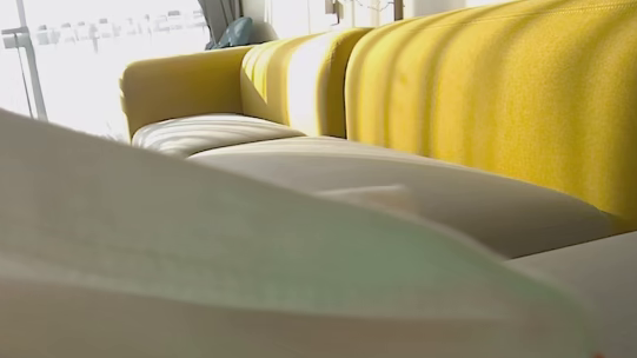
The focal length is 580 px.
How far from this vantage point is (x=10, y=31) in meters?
3.44

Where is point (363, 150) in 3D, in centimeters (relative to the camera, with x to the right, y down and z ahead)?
(9.8, -6.4, 140.6)

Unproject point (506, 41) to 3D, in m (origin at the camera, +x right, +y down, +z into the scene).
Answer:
(0.340, -0.252, 1.184)

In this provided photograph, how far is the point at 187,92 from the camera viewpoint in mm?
2859

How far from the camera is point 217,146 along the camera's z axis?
1.84 metres

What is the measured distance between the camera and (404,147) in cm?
152.8

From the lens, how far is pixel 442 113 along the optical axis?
136.4cm

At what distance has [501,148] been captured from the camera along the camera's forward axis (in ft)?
3.92

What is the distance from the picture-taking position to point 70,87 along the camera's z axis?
142.45 inches

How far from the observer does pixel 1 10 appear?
3.44m

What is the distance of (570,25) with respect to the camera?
1.05 metres

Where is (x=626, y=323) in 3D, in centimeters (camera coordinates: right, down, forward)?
(25.6, 12.3, 55.2)
